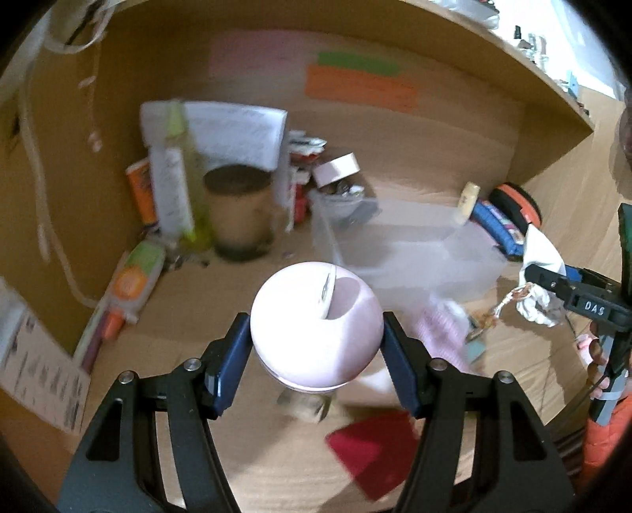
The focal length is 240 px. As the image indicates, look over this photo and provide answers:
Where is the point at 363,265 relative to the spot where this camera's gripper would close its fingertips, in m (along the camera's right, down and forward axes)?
(0.069, -0.020, 0.215)

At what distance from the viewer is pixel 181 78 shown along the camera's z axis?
0.977 ft

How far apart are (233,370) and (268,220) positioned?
0.234 m

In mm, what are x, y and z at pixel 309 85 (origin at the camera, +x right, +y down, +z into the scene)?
(-12, -292, 345)

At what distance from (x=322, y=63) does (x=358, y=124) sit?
0.440 feet

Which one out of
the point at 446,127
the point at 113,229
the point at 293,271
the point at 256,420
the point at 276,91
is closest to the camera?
the point at 293,271

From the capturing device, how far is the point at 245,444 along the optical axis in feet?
0.481

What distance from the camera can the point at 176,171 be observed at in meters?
0.247

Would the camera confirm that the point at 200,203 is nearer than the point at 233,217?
No

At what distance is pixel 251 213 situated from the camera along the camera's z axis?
27.6 centimetres

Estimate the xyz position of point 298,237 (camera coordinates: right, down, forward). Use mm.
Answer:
(-28, -27, 383)

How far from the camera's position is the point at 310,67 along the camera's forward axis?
1.062 feet

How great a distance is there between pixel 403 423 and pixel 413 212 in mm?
311

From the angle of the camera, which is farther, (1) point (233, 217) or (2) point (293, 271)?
(1) point (233, 217)

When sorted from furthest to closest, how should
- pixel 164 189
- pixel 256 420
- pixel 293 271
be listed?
pixel 164 189 > pixel 256 420 > pixel 293 271

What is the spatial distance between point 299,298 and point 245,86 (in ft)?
1.330

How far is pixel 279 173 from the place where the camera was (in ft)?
1.067

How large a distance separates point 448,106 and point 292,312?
50.9 centimetres

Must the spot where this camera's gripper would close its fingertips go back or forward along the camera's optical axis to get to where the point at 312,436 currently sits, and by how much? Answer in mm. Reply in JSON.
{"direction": "forward", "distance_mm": 30}

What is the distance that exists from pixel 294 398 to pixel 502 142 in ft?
2.135

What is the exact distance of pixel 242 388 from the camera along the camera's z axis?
0.620 feet

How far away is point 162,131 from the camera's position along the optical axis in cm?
23.4

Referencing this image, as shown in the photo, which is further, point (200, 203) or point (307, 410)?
point (200, 203)

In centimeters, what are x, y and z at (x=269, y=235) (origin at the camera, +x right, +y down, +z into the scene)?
(-6.2, -2.5, 31.6)

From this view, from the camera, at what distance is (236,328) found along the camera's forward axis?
0.317 feet

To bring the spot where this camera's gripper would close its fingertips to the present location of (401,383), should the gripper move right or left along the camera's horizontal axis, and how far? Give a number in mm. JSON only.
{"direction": "right", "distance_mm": 31}

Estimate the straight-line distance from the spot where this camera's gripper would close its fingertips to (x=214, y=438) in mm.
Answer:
145
